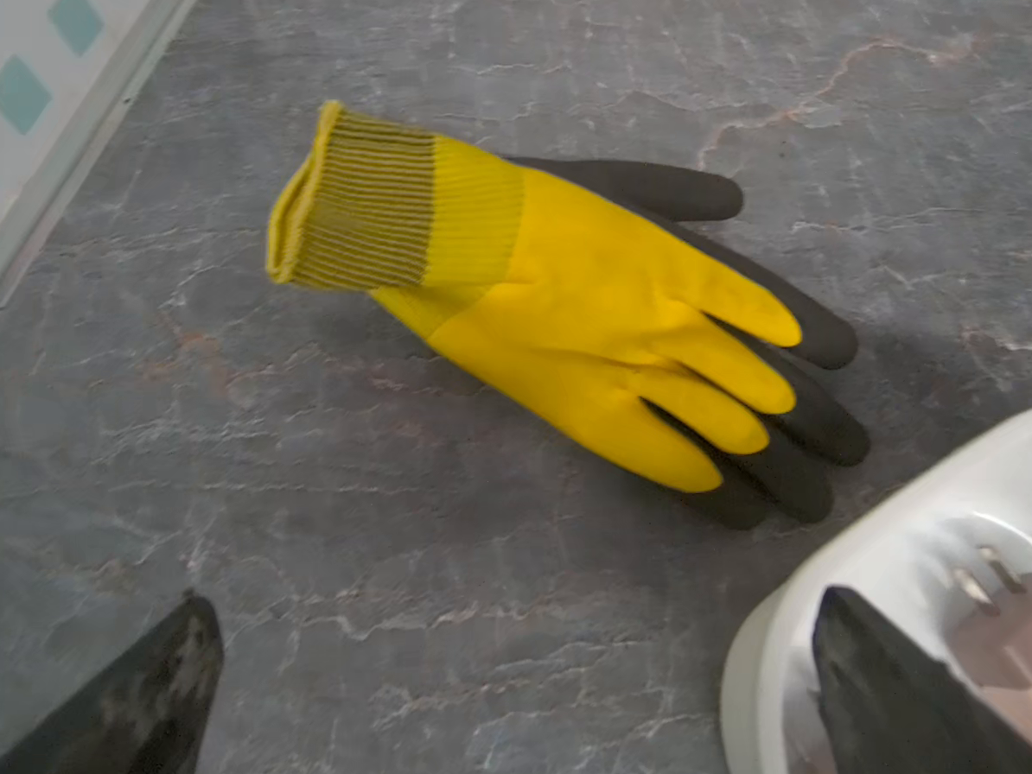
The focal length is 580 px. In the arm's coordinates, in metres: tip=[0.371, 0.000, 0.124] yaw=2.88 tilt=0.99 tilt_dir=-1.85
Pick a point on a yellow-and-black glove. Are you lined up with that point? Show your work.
Yellow-and-black glove: at (570, 318)
Going straight down, the gripper lands at: (502, 662)
Error right in the image ≈ 0.027 m
Error up in the image ≈ 0.111 m
Image right, in the arm's axes = (cos(yaw), sin(yaw)) = (cos(2.88), sin(2.88)) = (-0.966, 0.259)
Image up, in the arm's axes = (-sin(yaw), cos(yaw)) = (-0.259, -0.966)
Move = error right × image right + error up × image up = 0.027 × (-0.966, 0.259) + 0.111 × (-0.259, -0.966) = (-0.055, -0.100) m
Goal = tip + move = (0.371, 0.000) + (-0.055, -0.100) = (0.316, -0.100) m
Length of the move = √((-0.055)² + (-0.100)²) = 0.114 m
Lined up (within 0.02 m)? 0.114 ≥ 0.02, so no
